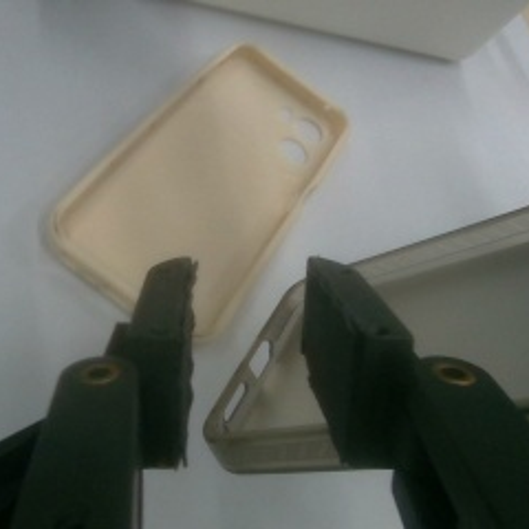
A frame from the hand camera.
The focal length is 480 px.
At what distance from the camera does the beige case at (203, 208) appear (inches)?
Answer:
9
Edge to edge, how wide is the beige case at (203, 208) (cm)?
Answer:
8
